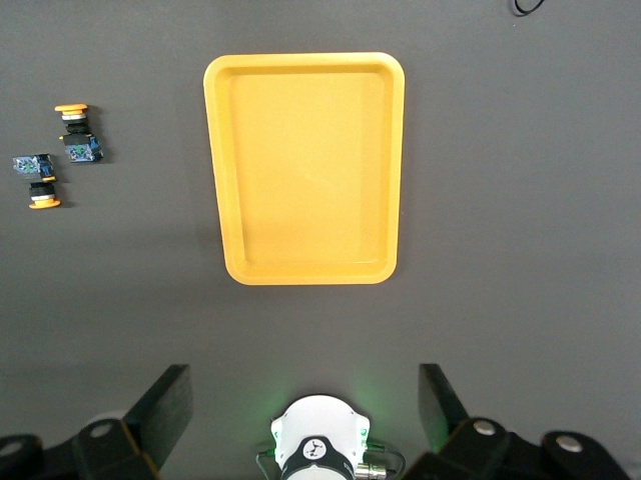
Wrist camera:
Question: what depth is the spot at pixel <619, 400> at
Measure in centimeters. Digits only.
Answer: 72.2

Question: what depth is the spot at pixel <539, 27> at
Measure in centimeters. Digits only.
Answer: 50.6

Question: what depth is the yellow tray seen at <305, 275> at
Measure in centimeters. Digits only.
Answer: 61.7

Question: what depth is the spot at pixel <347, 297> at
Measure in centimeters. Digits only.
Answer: 65.6

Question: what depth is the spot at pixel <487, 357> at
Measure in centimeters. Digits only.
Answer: 69.3

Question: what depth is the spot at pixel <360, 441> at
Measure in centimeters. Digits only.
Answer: 69.0

